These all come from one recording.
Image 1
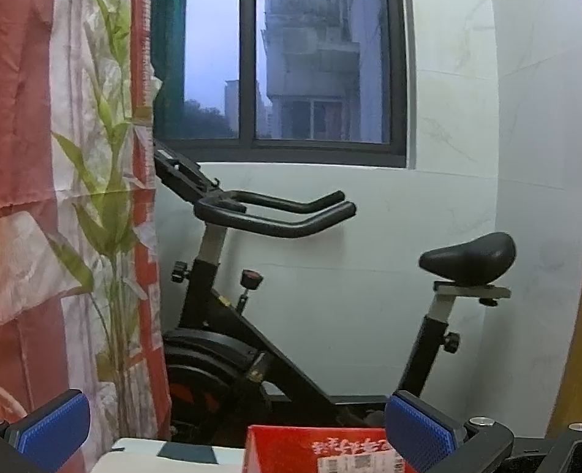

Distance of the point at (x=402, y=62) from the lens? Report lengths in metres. 1.38
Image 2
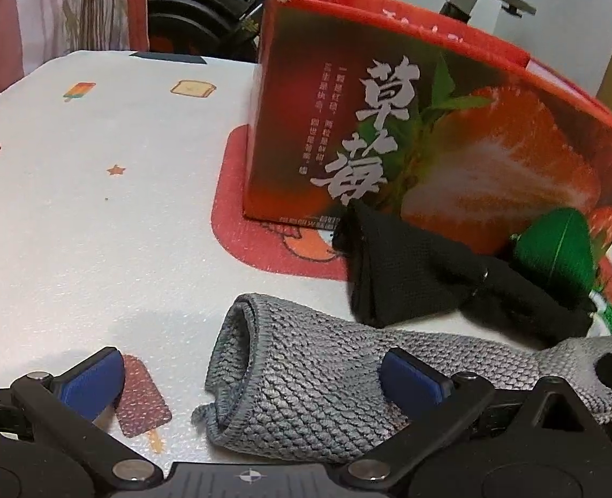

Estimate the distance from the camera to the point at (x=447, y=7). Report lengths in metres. 0.74
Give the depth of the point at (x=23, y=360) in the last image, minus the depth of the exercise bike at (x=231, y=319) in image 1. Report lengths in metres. -0.96
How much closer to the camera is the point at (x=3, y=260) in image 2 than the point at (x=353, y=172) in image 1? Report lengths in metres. 1.16
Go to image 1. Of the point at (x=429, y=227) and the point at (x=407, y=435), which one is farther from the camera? point at (x=429, y=227)
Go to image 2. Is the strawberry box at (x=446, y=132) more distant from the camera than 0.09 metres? yes
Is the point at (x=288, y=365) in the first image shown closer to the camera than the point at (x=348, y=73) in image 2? no
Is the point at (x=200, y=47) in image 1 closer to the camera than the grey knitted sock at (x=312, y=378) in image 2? no
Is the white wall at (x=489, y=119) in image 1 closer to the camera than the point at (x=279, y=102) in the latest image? no
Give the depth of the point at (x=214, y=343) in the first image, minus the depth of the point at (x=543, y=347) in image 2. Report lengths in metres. 0.87
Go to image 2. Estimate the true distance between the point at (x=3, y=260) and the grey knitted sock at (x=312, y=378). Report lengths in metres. 0.17
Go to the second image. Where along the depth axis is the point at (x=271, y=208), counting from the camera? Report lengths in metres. 0.23
